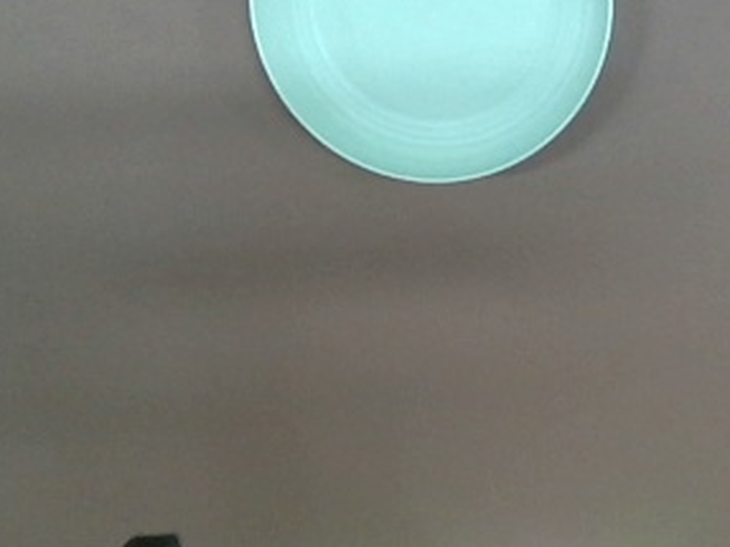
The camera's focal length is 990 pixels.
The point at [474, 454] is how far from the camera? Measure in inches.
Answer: approx. 28.6 in
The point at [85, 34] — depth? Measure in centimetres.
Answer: approx. 67.4 cm
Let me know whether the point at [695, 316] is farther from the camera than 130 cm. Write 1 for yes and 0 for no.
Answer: 0
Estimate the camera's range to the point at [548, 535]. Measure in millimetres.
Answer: approx. 738 mm
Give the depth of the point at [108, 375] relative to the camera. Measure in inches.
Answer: approx. 30.0 in
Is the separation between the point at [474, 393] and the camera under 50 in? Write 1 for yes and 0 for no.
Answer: 1
